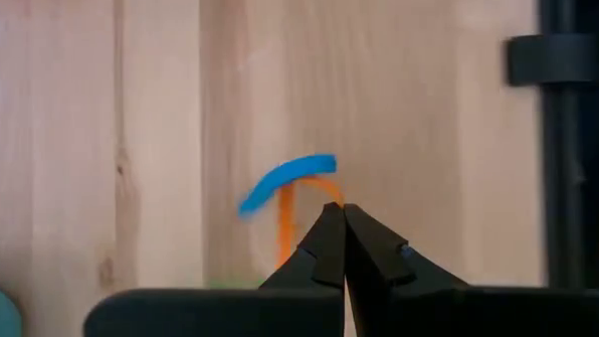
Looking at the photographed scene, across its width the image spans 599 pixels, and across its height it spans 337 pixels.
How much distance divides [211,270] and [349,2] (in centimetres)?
16.3

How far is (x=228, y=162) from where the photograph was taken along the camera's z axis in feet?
0.578

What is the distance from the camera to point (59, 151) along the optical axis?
179mm

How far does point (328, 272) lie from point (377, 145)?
0.122m

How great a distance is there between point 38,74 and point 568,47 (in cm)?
28.2

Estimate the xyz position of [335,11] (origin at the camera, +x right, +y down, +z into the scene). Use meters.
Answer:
(0.019, -0.085, 0.175)

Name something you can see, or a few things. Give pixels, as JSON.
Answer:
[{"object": "orange band", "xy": [287, 224]}]

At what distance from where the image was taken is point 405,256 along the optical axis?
2.72 inches

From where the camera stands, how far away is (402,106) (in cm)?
17.4

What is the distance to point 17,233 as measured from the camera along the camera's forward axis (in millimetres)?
179

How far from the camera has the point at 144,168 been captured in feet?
0.583

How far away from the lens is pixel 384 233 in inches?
3.20

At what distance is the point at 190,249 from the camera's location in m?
0.177

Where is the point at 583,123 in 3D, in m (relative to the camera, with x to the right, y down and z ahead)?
(0.154, -0.024, 0.170)

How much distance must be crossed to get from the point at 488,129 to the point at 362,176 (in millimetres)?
74
